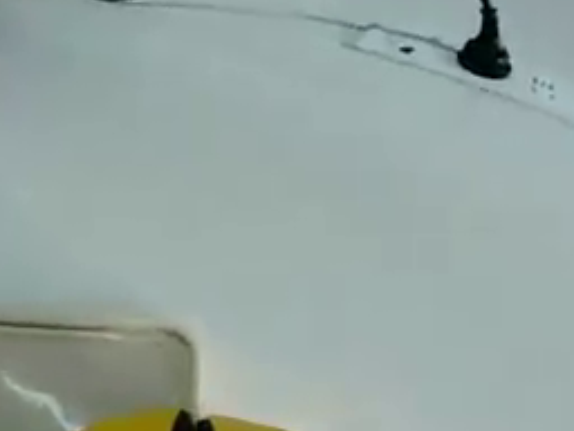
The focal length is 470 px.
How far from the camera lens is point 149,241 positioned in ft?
0.587

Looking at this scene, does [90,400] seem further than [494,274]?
No

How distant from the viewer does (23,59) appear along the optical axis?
1.017ft

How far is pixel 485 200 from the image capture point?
201 millimetres

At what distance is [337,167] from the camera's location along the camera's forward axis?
0.704 ft

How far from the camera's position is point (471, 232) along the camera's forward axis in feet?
0.613

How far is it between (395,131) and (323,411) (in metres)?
0.152

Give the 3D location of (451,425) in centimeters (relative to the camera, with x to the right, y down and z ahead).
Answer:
(5.2, 6.3, 12.9)

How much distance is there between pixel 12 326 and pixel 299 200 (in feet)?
0.404

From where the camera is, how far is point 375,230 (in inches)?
7.36

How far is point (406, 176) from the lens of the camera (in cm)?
21.1

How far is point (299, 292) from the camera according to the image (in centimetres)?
16.4

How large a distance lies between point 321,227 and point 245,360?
6.5cm

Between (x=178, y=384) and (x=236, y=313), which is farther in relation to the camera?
(x=236, y=313)

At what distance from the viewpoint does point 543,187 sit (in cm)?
20.9

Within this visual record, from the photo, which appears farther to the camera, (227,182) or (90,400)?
(227,182)

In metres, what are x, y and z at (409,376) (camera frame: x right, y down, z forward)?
(0.040, 0.050, 0.141)

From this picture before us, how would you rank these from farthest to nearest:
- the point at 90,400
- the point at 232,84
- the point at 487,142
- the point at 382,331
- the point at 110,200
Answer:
the point at 232,84, the point at 487,142, the point at 110,200, the point at 382,331, the point at 90,400

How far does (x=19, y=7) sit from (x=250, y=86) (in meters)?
0.333

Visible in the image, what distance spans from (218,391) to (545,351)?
4.48 inches

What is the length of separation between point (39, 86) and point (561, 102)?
0.348m

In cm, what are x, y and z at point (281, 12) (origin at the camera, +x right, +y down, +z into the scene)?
(0.0, -16.4, 36.1)

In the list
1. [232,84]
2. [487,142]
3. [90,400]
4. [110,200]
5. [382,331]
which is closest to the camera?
[90,400]
